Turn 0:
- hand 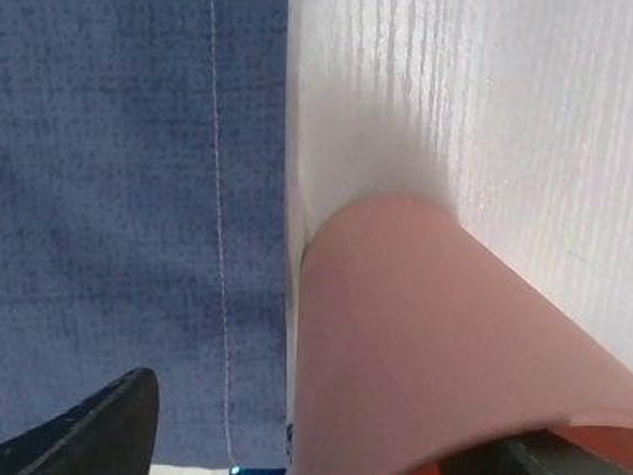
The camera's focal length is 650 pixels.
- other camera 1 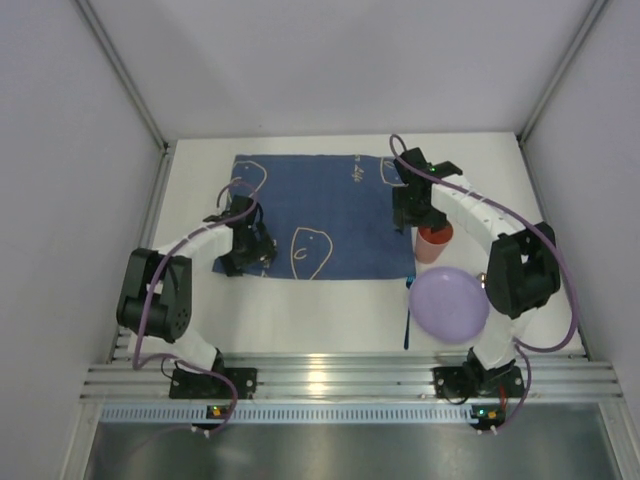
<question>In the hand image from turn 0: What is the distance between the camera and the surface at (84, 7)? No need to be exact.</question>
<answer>Around 18 cm.</answer>
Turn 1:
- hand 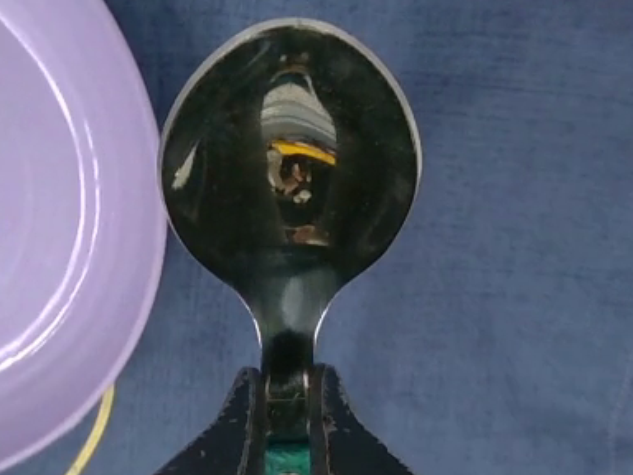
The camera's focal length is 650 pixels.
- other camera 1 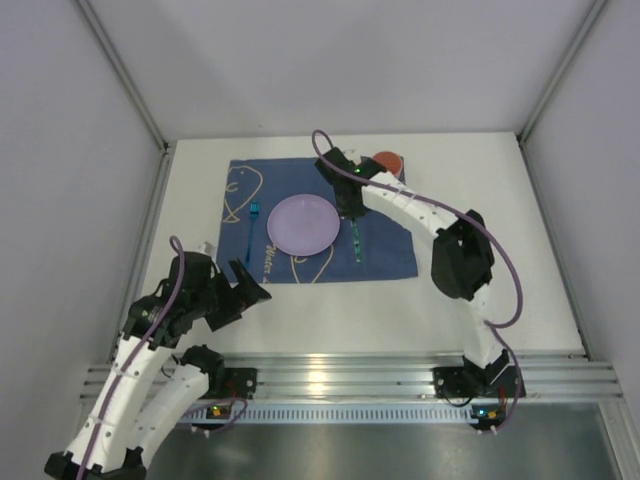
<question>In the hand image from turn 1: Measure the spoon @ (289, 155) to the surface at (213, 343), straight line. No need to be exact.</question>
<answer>Approximately 12 cm.</answer>
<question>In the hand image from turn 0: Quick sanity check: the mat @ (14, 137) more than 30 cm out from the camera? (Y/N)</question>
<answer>N</answer>
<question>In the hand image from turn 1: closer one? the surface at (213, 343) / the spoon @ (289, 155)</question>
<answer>Looks like the spoon @ (289, 155).</answer>
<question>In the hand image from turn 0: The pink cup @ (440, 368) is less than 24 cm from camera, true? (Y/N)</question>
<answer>Y</answer>
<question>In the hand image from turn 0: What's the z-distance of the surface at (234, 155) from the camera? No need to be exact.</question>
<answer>It's 20 cm away.</answer>
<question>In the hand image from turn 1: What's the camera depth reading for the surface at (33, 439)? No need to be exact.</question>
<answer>Roughly 20 cm from the viewpoint.</answer>
